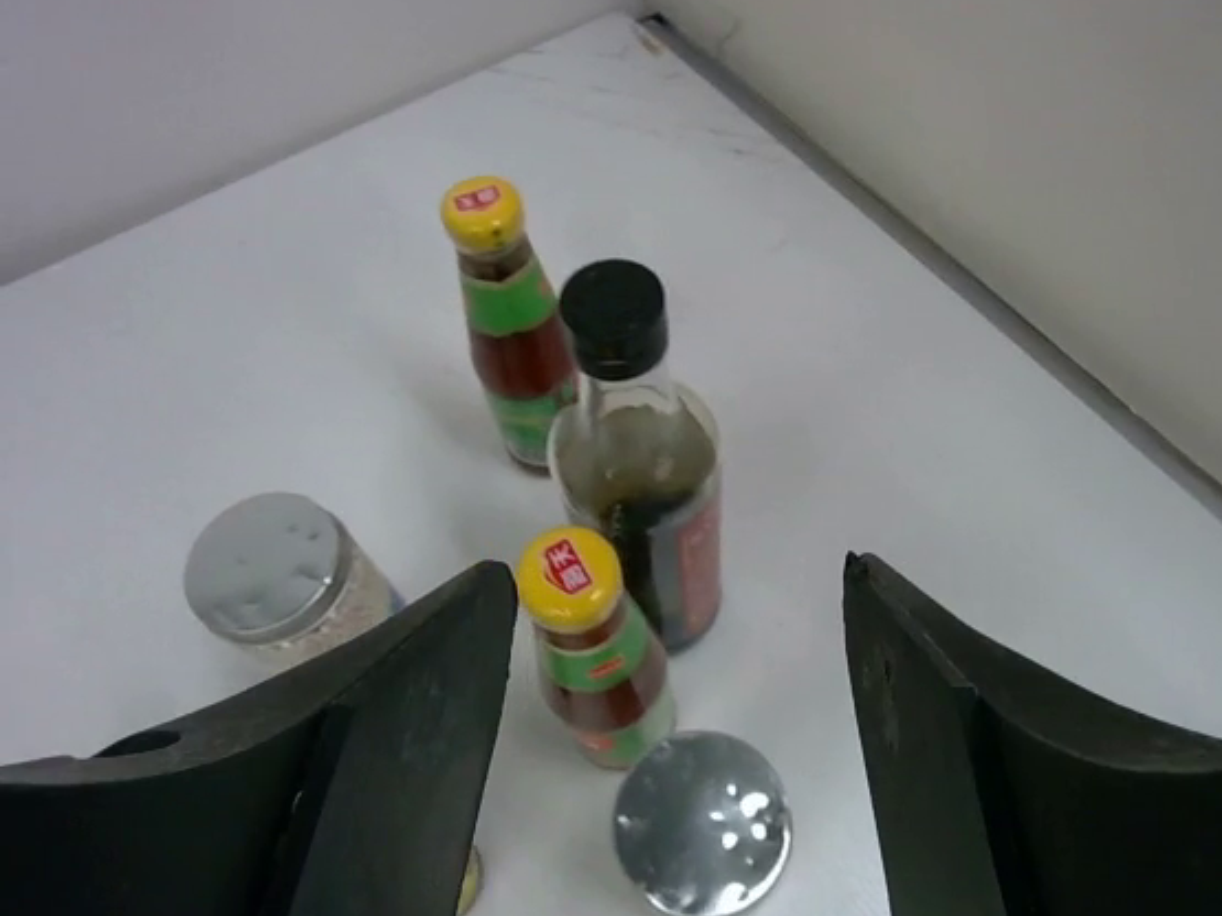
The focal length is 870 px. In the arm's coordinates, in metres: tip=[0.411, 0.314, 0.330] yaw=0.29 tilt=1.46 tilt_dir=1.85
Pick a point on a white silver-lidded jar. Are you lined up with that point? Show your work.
White silver-lidded jar: pixel (280, 580)
Spot straight below the gripper: (686, 786)
Gap right in the picture ≈ -0.147 m
Gap up in the picture ≈ 0.072 m
Picture right, in the arm's axes = (cos(yaw), sin(yaw)) = (cos(0.29), sin(0.29)) = (0.958, 0.286)
Picture up, in the arm's axes = (-sin(yaw), cos(yaw)) = (-0.286, 0.958)
Move = gap right · picture right + gap up · picture up = -0.147 · (0.958, 0.286) + 0.072 · (-0.286, 0.958) = (-0.161, 0.027) m
New position = tip + move = (0.411, 0.314) + (-0.161, 0.027) = (0.250, 0.341) m
Length of the move = √((-0.161)² + 0.027²) = 0.163 m
Lined up (within 0.02 m)? 0.163 ≥ 0.02, so no
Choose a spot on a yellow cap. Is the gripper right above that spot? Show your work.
Yellow cap: pixel (481, 210)
Spot straight below the gripper: (686, 786)
Gap right in the picture ≈ -0.082 m
Gap up in the picture ≈ 0.210 m
Picture right, in the arm's axes = (cos(yaw), sin(yaw)) = (cos(0.29), sin(0.29)) = (0.958, 0.286)
Picture up, in the arm's axes = (-sin(yaw), cos(yaw)) = (-0.286, 0.958)
Move = gap right · picture right + gap up · picture up = -0.082 · (0.958, 0.286) + 0.210 · (-0.286, 0.958) = (-0.139, 0.178) m
New position = tip + move = (0.411, 0.314) + (-0.139, 0.178) = (0.272, 0.492) m
Length of the move = √((-0.139)² + 0.178²) = 0.226 m
Lined up (within 0.02 m)? 0.226 ≥ 0.02, so no
